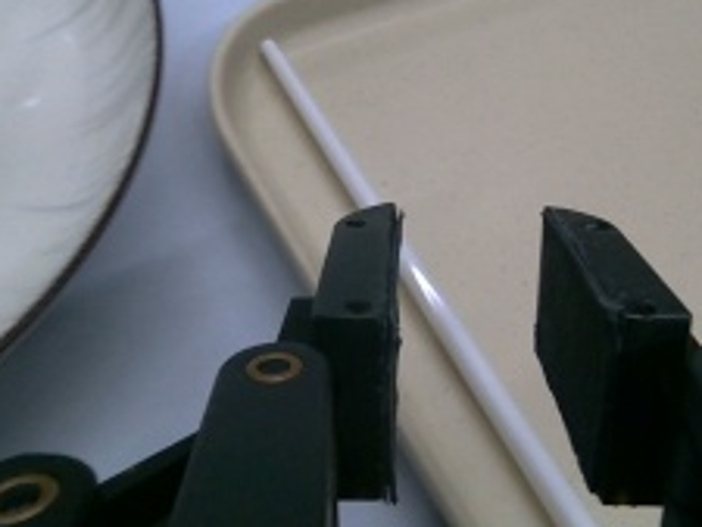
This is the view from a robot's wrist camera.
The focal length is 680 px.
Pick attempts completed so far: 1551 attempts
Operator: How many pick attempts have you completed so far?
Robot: I have completed 1551 pick attempts so far.
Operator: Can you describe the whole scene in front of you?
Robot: My two black gripper fingers are open above a beige tray that has a thin white stick lying on it. To the left, part of a white dish with a dark rim is visible. The tray and dish rest on a pale surface.
Operator: Of the surface at [416, 148] and the surface at [541, 397], which one is farther from the camera? Reply in plain English.
Robot: The surface at [416, 148] lies farther out.
Operator: The chopstick seen at [494, 400] — depth? Reply in plain English.
Robot: About 140 millimetres from the camera.
Operator: How far does the camera sit from the surface at [260, 54]? Reply in plain English.
Robot: 167 millimetres from the camera.
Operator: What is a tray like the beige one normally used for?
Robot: Carrying or holding items
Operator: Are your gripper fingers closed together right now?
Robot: No, my gripper fingers are apart.
